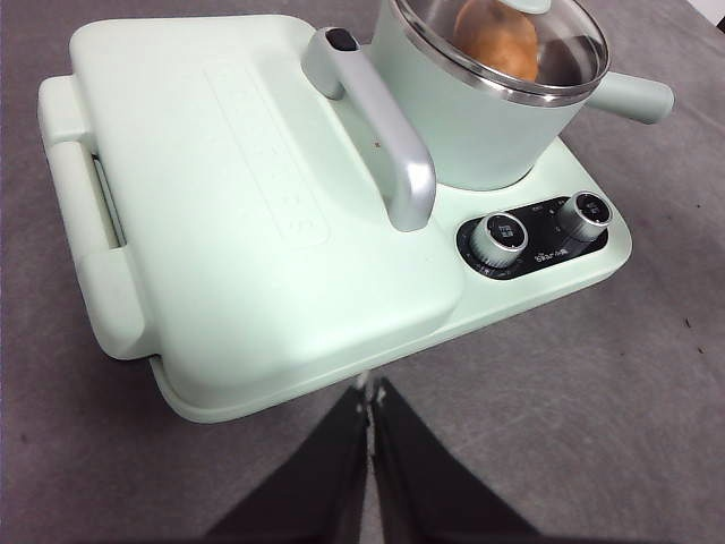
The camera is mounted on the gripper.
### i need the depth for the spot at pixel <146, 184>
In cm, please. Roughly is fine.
Roughly 27 cm from the viewpoint.

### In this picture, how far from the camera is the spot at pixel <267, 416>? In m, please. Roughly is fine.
0.31 m or so.

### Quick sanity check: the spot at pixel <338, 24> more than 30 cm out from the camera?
yes

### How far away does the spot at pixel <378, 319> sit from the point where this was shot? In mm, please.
Looks like 260 mm.

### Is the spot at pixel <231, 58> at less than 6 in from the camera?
no

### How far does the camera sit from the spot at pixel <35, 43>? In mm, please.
421 mm.

